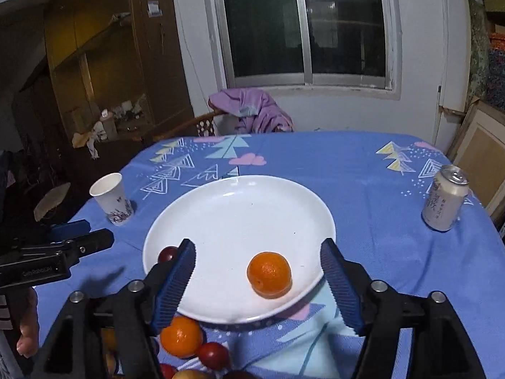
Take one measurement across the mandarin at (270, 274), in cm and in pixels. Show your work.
Real size ≈ 4.4 cm
Edges: (249, 282), (290, 268)
Size in the image = √((290 − 249)² + (282 − 268)²) = 43 px
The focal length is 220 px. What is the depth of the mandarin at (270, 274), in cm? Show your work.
Distance from the camera = focal length × real size / size in the image = 220 × 4.4 / 43 = 22.5 cm
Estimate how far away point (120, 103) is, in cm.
145.7
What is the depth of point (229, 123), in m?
1.404
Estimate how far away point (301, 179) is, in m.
0.417
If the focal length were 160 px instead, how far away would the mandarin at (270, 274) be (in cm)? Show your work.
Distance from the camera = focal length × real size / size in the image = 160 × 4.4 / 43 = 16.4 cm
